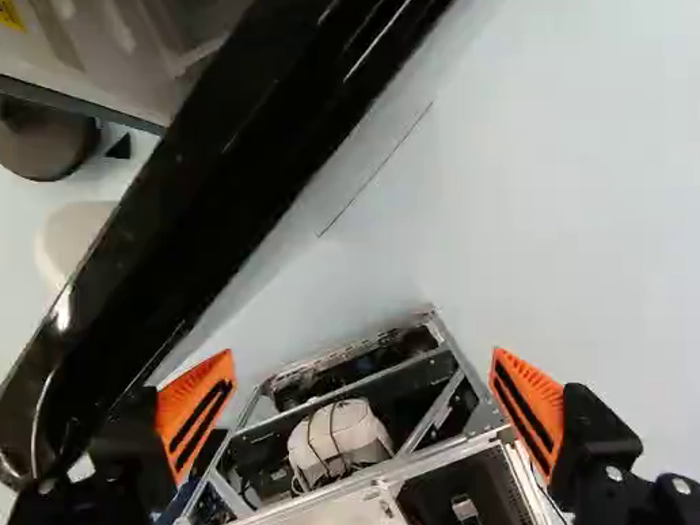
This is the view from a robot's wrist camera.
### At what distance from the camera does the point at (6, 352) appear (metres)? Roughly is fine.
Close to 1.03 m.

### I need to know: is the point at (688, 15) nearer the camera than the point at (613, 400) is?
Yes

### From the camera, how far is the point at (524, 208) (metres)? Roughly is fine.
0.87 m.

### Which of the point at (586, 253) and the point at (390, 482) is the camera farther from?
That would be the point at (586, 253).

